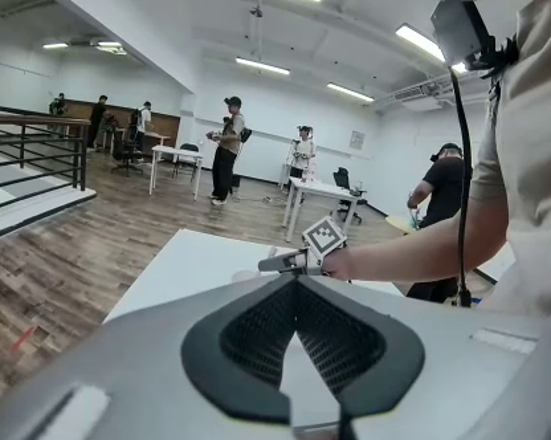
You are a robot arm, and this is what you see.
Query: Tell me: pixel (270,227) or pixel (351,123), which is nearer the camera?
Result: Pixel (270,227).
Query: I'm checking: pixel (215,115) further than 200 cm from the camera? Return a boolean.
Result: True
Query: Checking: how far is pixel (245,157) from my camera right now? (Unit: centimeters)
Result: ~542 cm.
